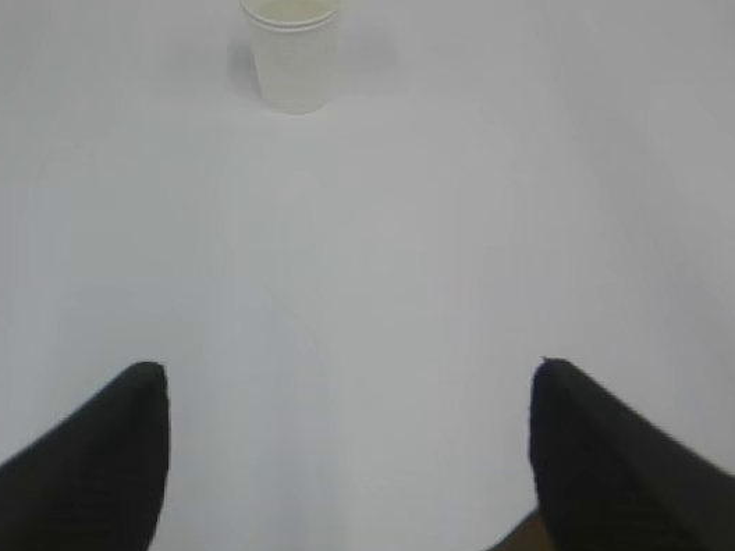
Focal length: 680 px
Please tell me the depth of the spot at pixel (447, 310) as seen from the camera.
417 mm
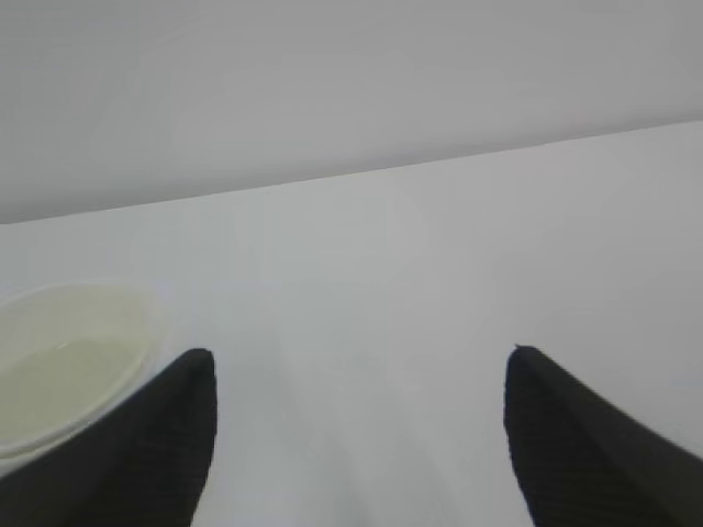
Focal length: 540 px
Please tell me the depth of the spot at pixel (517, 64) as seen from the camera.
476 mm
